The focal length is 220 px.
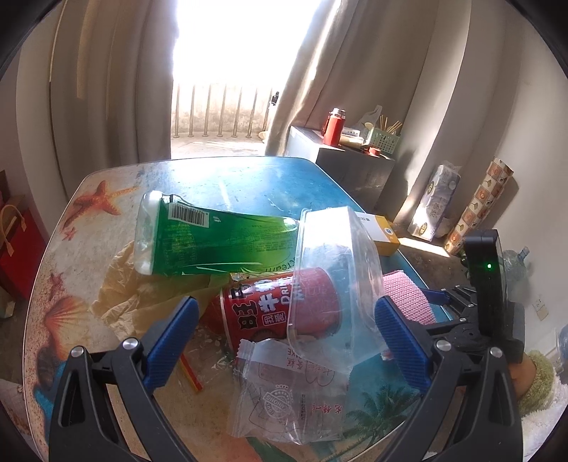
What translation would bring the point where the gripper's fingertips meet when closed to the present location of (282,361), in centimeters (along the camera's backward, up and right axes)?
(-0.4, -4.9, -0.1)

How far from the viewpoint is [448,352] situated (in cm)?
5.5

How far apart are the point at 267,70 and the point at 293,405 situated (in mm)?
2200

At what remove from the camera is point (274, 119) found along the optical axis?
44.52 inches

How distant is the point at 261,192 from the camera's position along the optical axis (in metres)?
0.391

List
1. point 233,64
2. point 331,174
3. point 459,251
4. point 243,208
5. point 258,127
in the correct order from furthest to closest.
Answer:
point 258,127
point 233,64
point 459,251
point 331,174
point 243,208

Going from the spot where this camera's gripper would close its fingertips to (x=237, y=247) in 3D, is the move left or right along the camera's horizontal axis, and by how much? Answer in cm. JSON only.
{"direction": "left", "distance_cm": 3.9}

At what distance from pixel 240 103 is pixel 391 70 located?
4.565 ft

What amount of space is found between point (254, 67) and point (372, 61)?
1153mm

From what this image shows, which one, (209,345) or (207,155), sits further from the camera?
(207,155)

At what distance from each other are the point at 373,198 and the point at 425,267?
20.79 inches

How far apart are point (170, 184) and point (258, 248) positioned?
0.276m

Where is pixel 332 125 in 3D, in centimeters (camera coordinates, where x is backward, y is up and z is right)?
(-89.3, 52.4, 21.9)

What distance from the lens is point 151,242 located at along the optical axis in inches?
5.64

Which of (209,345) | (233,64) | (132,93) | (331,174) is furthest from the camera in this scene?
(233,64)

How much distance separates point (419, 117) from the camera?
98.7 centimetres

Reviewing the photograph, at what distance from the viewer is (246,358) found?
12.8cm

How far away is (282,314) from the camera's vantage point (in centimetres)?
15.2

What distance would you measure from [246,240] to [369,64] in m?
1.294

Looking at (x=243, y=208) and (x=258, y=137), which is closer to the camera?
(x=243, y=208)

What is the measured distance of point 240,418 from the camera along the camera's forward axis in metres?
0.109

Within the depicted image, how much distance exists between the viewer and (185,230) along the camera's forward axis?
0.493 feet

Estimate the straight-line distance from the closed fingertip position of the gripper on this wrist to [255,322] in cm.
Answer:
3.6

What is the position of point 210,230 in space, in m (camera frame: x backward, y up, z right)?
(-0.166, 0.008, -0.059)

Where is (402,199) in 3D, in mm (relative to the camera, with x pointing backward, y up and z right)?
(-1244, 258, 755)

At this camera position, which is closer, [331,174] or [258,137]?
[331,174]

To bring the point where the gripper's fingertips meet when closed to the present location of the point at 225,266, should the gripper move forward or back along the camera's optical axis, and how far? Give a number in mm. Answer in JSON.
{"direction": "forward", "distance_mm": 50}
